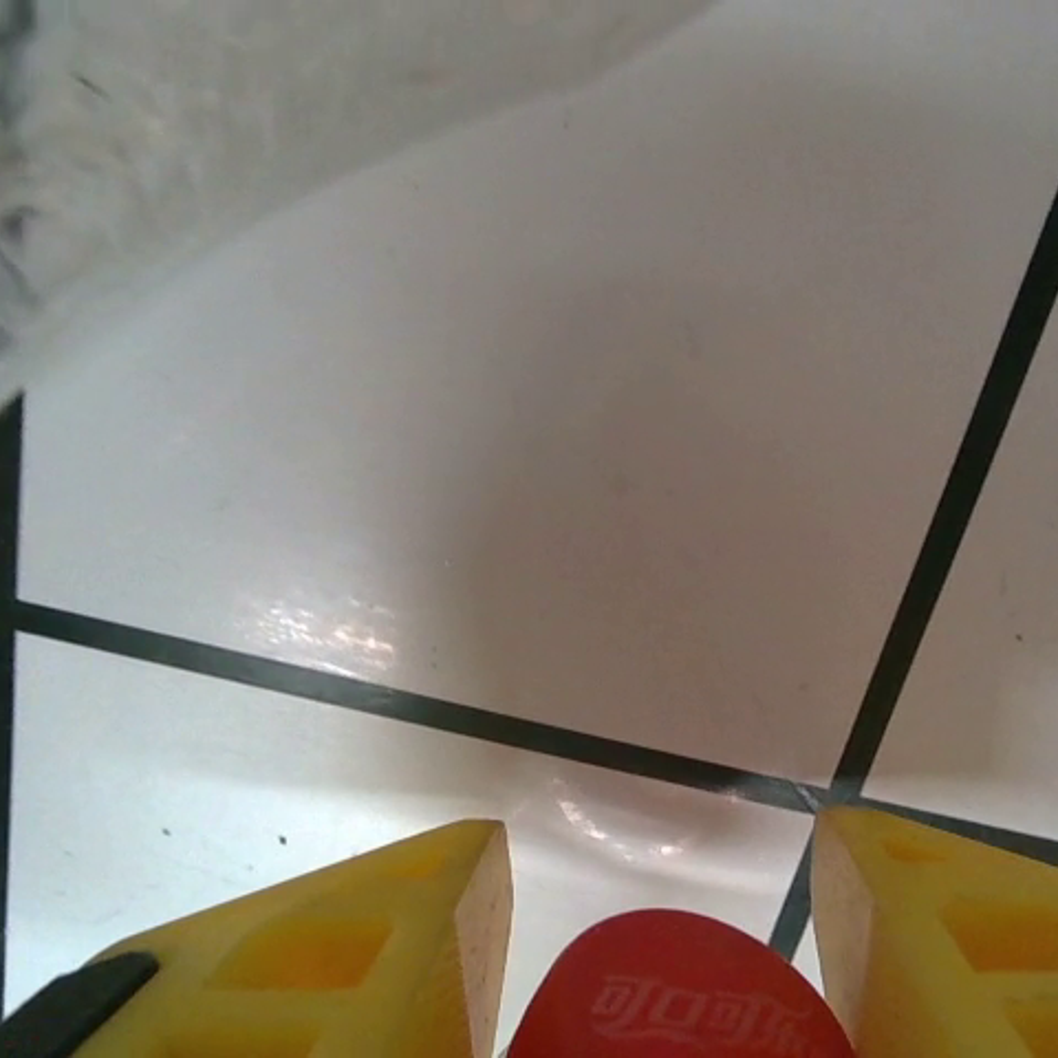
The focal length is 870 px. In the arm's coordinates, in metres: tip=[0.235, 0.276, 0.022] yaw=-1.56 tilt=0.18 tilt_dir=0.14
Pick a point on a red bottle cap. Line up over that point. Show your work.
Red bottle cap: at (684, 1003)
Spot straight below the gripper: (657, 859)
Gap right in the picture ≈ 0.002 m
Gap up in the picture ≈ 0.001 m
Picture right, in the arm's axes = (cos(yaw), sin(yaw)) = (cos(-1.56), sin(-1.56)) = (0.011, -1.000)
Picture up, in the arm's axes = (-sin(yaw), cos(yaw)) = (1.000, 0.011)
Move = gap right * picture right + gap up * picture up = 0.002 * (0.011, -1.000) + 0.001 * (1.000, 0.011) = (0.001, -0.002) m
Target = tip + move = (0.235, 0.276) + (0.001, -0.002) = (0.236, 0.274) m
Distance to move = sqrt(0.001^2 + (-0.002)^2) = 0.002 m
Already lined up (within 0.02 m)? 0.002 < 0.02, so yes
